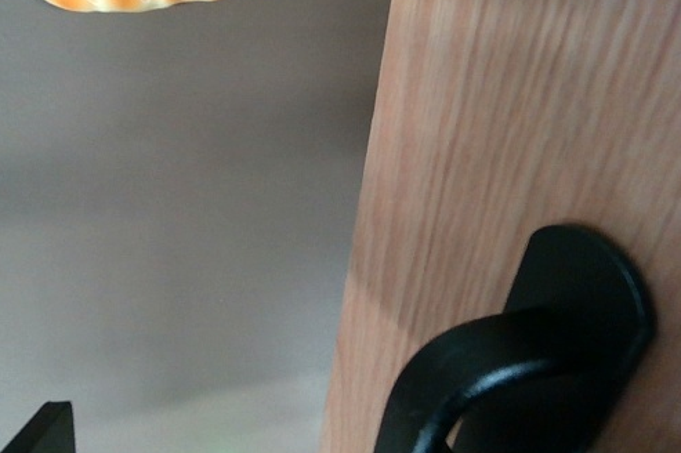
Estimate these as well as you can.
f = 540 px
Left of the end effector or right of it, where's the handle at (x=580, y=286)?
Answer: Right
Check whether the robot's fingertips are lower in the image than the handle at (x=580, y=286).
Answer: Yes
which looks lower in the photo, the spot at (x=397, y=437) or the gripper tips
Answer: The spot at (x=397, y=437)
